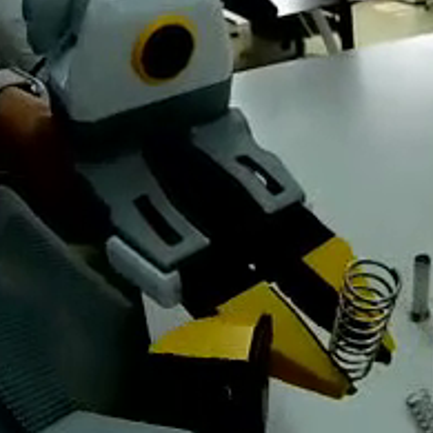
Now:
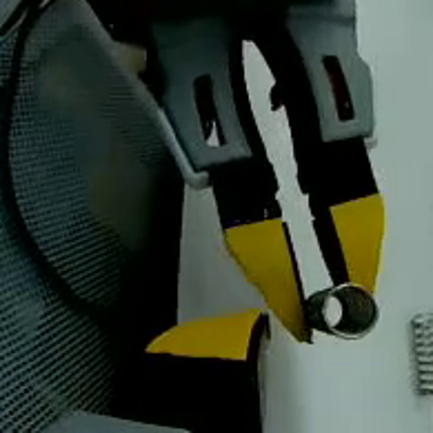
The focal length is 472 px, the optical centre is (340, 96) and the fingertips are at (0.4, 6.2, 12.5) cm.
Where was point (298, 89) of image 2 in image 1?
[227, 187]
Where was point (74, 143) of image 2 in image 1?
[35, 333]
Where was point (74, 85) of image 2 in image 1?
[22, 275]
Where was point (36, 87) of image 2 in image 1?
out of view
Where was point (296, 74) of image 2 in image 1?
[220, 176]
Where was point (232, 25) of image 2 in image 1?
[149, 157]
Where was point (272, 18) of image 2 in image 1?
[181, 142]
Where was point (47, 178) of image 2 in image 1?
[19, 368]
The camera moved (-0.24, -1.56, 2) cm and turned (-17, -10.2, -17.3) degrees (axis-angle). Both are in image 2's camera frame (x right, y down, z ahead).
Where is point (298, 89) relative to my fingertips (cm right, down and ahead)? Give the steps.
Same point in image 1: (227, 187)
Lens distortion: too large to triangulate
Estimated depth ≈ 18.0 cm
Right of the camera = (x - centre x) × depth / focal length = (298 - 340) × 18.0 / 472 = -1.6 cm
Down from the camera = (y - centre y) × depth / focal length = (89 - 96) × 18.0 / 472 = -0.3 cm
Offset = (right, down, depth) - fingertips = (-1.6, -0.3, 18.0) - (0.4, 6.2, 12.5) = (-2.0, -6.5, 5.5) cm
Between the fingers? no
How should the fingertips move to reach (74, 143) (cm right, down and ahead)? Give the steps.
Same point in image 1: (35, 333)
Lens distortion: too large to triangulate
Estimated depth ≈ 26.2 cm
Right of the camera ≈ -16.7 cm
Down from the camera ≈ 2.9 cm
Offset = (right, down, depth) - fingertips = (-16.7, 2.9, 26.2) - (0.4, 6.2, 12.5) = (-17.1, -3.3, 13.7) cm
Between the fingers? no
